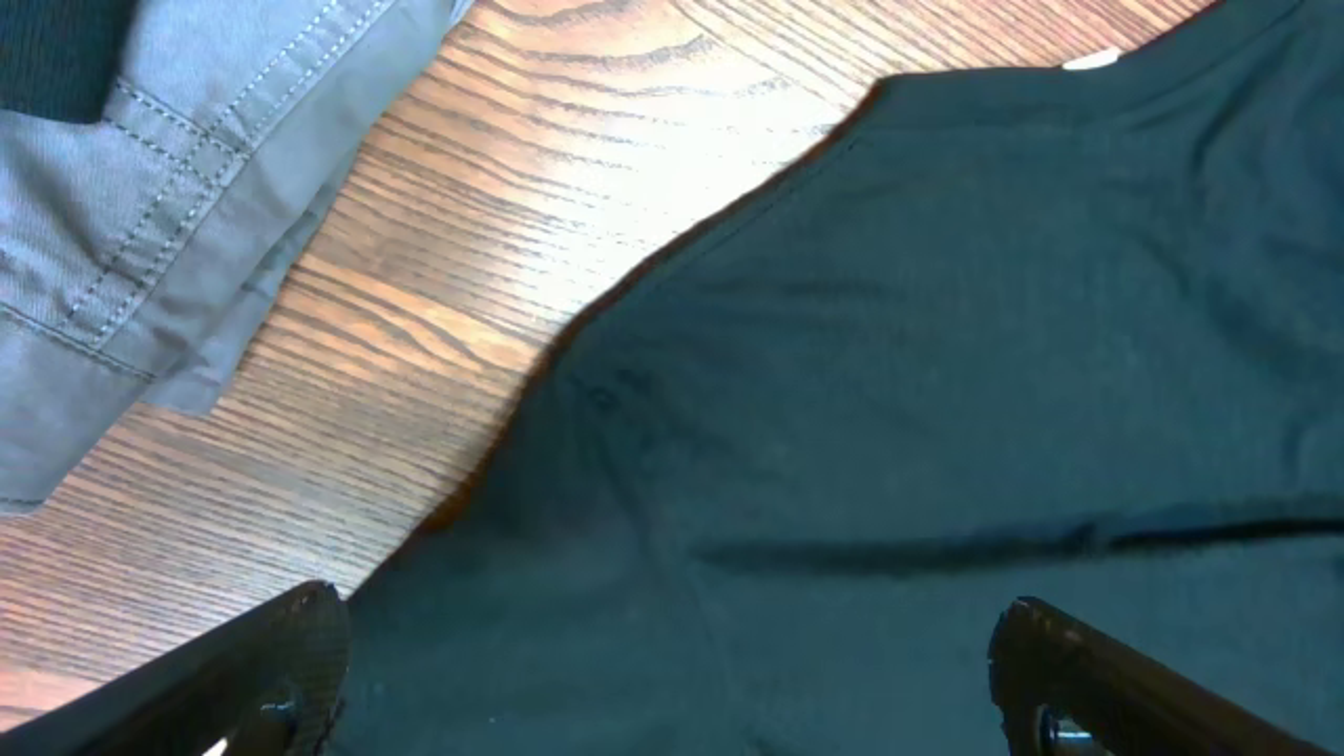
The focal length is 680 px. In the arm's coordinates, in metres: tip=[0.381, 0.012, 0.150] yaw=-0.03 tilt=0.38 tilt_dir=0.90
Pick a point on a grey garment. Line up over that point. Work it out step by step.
Grey garment: pixel (148, 234)
Going straight down, the gripper lands at: (569, 406)
Error right in the picture ≈ -0.103 m
Error up in the picture ≈ 0.055 m
Picture right, in the arm's axes = (cos(yaw), sin(yaw)) = (cos(-0.03), sin(-0.03)) = (1.000, -0.030)
Picture up, in the arm's axes = (-sin(yaw), cos(yaw)) = (0.030, 1.000)
Move = error right * picture right + error up * picture up = -0.103 * (1.000, -0.030) + 0.055 * (0.030, 1.000) = (-0.101, 0.058) m
Goal = tip + move = (0.381, 0.012) + (-0.101, 0.058) = (0.280, 0.070) m
Length of the move = sqrt((-0.101)^2 + 0.058^2) = 0.116 m
Lined up to begin with (within 0.02 m)? 0.116 >= 0.02, so no
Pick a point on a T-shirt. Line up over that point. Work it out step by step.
T-shirt: pixel (946, 358)
Going straight down, the gripper lands at: (569, 406)
Error right in the picture ≈ 0.152 m
Error up in the picture ≈ 0.016 m
Picture right, in the arm's axes = (cos(yaw), sin(yaw)) = (cos(-0.03), sin(-0.03)) = (1.000, -0.030)
Picture up, in the arm's axes = (-sin(yaw), cos(yaw)) = (0.030, 1.000)
Move = error right * picture right + error up * picture up = 0.152 * (1.000, -0.030) + 0.016 * (0.030, 1.000) = (0.152, 0.011) m
Goal = tip + move = (0.381, 0.012) + (0.152, 0.011) = (0.533, 0.023) m
Length of the move = sqrt(0.152^2 + 0.011^2) = 0.152 m
Lined up to begin with (within 0.02 m)? 0.152 >= 0.02, so no
